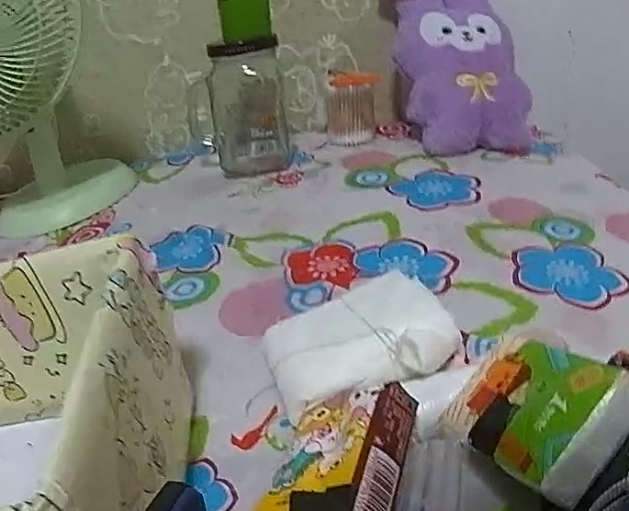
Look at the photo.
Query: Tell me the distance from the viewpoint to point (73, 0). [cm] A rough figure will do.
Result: Approx. 44 cm
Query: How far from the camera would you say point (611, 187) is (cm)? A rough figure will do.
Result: Approx. 47 cm
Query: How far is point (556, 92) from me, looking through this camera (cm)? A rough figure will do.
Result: Approx. 69 cm
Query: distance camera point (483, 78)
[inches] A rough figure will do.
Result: Approx. 22 in
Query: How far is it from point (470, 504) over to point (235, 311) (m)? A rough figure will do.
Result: Approx. 0.20 m
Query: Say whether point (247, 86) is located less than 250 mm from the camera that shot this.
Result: No
